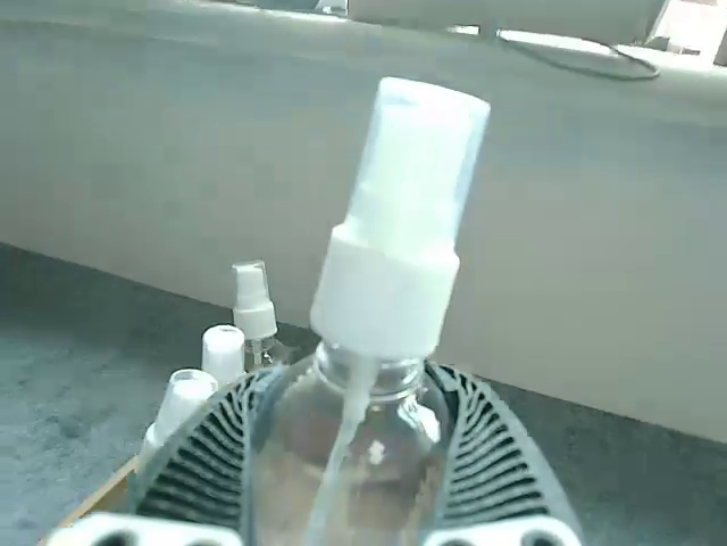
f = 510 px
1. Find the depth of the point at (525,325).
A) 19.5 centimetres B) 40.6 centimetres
B)
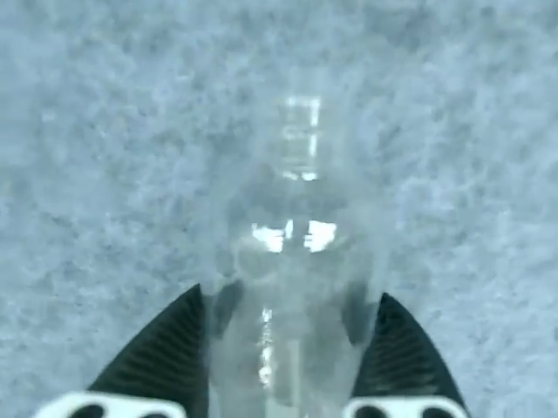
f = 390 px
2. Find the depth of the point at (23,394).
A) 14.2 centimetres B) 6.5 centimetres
A)
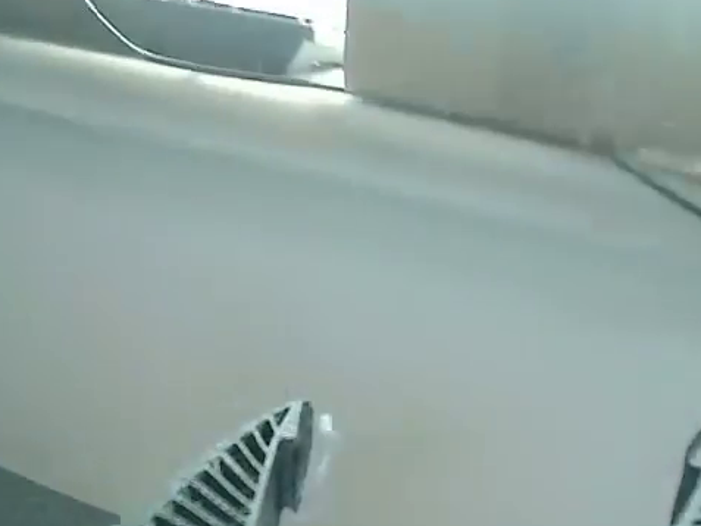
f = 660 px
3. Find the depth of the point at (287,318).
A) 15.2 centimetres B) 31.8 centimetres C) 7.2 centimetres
B)
